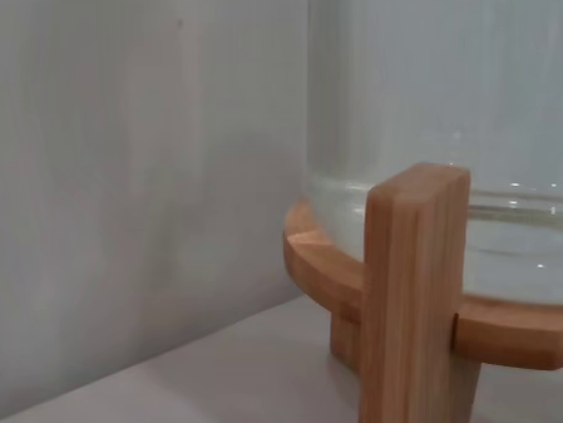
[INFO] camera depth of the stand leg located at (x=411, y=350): 19 cm
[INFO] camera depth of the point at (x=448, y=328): 20 cm
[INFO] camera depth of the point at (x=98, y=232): 37 cm
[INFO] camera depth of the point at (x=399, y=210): 18 cm
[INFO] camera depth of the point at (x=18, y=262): 34 cm
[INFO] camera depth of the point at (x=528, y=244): 24 cm
